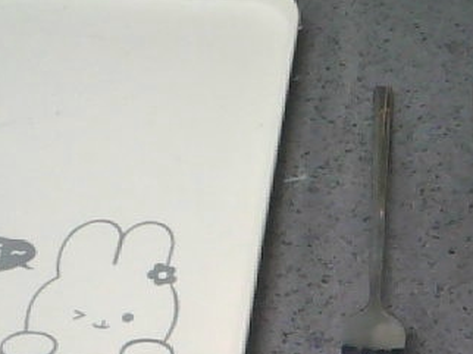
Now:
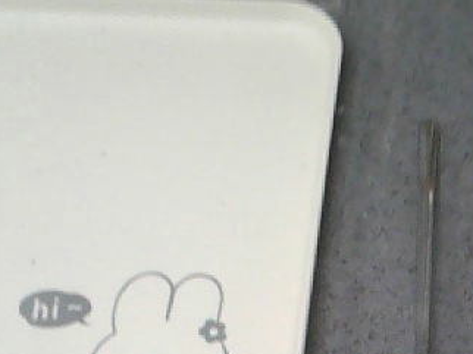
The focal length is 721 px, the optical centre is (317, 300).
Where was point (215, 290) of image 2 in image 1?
[166, 236]
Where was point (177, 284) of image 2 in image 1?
[126, 231]
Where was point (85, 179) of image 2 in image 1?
[36, 136]
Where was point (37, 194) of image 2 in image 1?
out of view
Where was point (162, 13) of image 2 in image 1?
out of view
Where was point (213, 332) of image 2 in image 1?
[162, 275]
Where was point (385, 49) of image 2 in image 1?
[340, 26]
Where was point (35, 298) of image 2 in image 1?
out of view
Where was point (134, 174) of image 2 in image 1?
[86, 131]
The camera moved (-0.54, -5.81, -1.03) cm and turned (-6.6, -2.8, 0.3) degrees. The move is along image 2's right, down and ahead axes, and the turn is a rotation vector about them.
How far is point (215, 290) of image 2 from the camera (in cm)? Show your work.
Same point in image 1: (166, 236)
Lens distortion: small
Without the rotation = (166, 236) rotated by (6.6, 2.8, -0.3) degrees = (200, 153)
Disparity in y = 153 - 290 = -137 px
Pixels from centre = 153 - 300 = -147 px
Depth = (focal length * move down - pixels from centre * move ahead) / disparity = (721 * (-5.81) - (-147) * (-1.03)) / (-137) = (-4189.01 - 151.41) / (-137) = -4340.42 / (-137) = 31.7 cm
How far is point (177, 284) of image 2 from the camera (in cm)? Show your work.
Same point in image 1: (126, 231)
Lens distortion: small
Without the rotation = (126, 231) rotated by (6.6, 2.8, -0.3) degrees = (160, 148)
Disparity in y = 148 - 284 = -136 px
Pixels from centre = 148 - 300 = -152 px
Depth = (focal length * move down - pixels from centre * move ahead) / disparity = (721 * (-5.81) - (-152) * (-1.03)) / (-136) = (-4189.01 - 156.56) / (-136) = -4345.57 / (-136) = 32.0 cm
